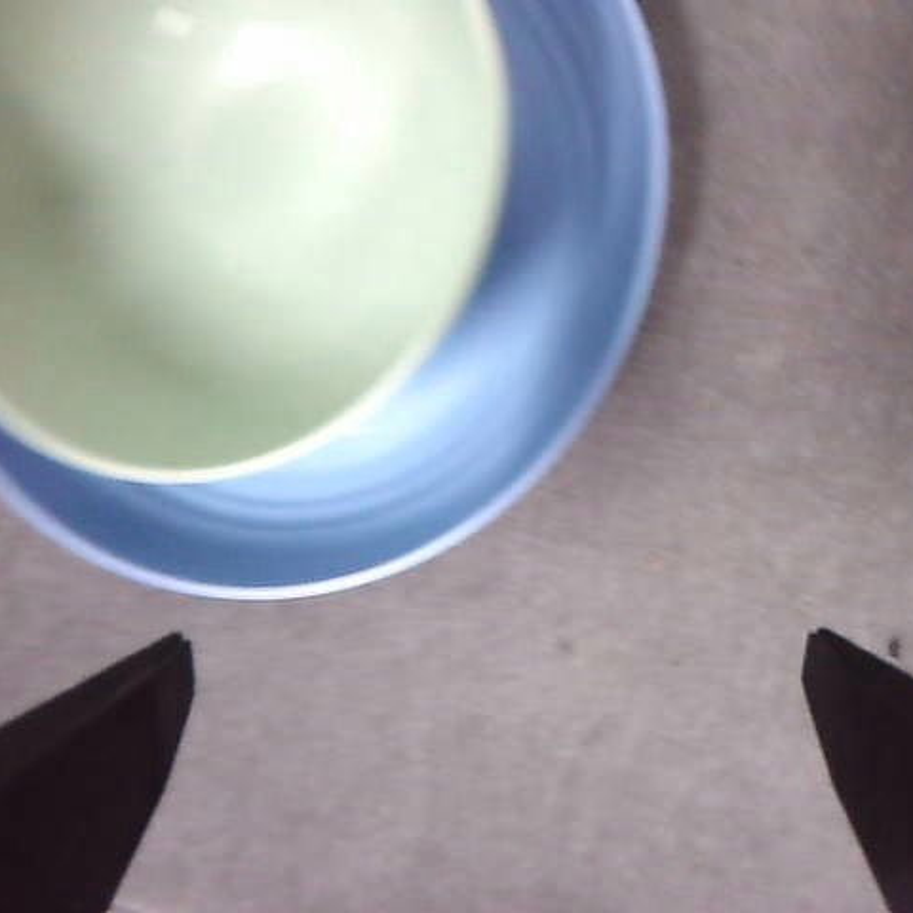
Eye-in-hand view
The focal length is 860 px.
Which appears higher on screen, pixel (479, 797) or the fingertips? the fingertips
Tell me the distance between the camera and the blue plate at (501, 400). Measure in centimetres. approx. 22cm
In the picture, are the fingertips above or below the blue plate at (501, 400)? below
